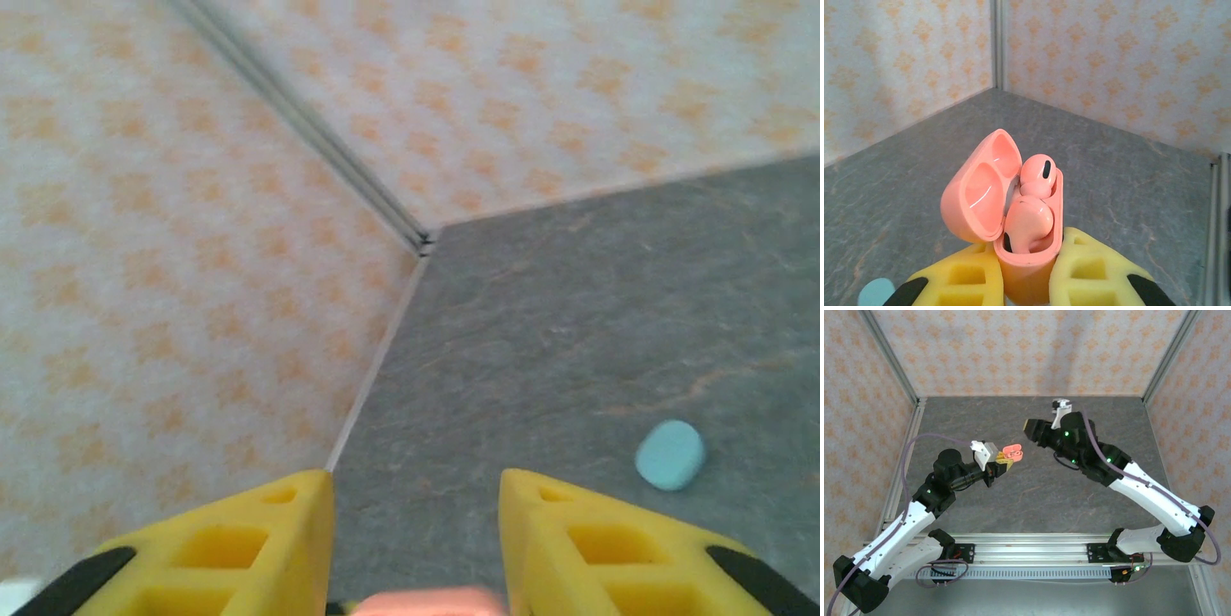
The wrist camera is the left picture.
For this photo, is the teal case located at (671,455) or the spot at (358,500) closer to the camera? teal case located at (671,455)
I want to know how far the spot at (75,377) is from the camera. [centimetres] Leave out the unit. 57.5
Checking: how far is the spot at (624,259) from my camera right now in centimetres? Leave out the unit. 59.9
